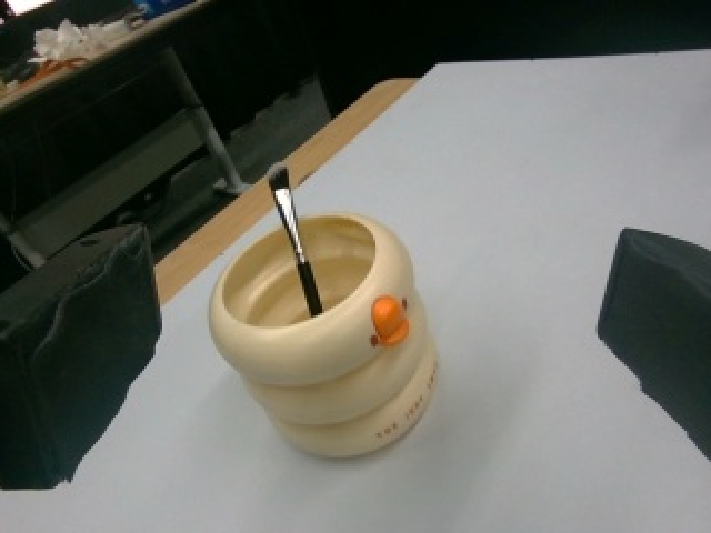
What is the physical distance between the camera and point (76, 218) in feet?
5.184

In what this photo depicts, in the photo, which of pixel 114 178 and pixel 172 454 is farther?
pixel 114 178

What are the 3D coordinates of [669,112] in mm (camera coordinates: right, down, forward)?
(265, -130, 409)

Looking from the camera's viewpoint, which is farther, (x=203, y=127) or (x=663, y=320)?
(x=203, y=127)

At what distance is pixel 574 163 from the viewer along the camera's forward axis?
1.288 feet

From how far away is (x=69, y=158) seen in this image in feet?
5.016

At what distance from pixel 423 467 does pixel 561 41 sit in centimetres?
74.9

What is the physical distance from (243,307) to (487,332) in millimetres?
145

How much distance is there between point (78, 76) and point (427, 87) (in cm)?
81.4

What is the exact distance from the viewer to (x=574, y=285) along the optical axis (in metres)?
0.300

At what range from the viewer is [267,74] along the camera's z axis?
8.367ft

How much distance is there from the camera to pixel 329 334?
197 mm

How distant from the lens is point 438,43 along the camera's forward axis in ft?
3.426

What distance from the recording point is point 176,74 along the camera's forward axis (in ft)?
5.422

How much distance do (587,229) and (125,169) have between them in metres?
1.698

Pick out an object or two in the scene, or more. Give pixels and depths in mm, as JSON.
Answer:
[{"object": "pot", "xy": [327, 334], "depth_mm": 197}]

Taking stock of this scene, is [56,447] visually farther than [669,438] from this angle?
No

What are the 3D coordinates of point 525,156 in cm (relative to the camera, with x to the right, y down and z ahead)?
(14.7, -9.5, 42.0)
